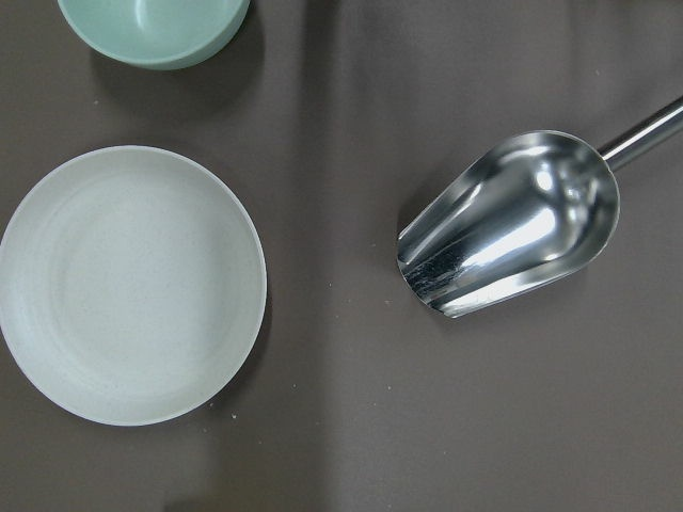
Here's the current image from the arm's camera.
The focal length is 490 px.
In camera coordinates, the round off-white plate located at column 130, row 283 has a depth of 37.3 cm.
The camera is separated from the metal scoop located at column 511, row 220 by 33.6 cm.
The camera's distance to the surface at column 17, row 329 comes out to 35.8 cm.
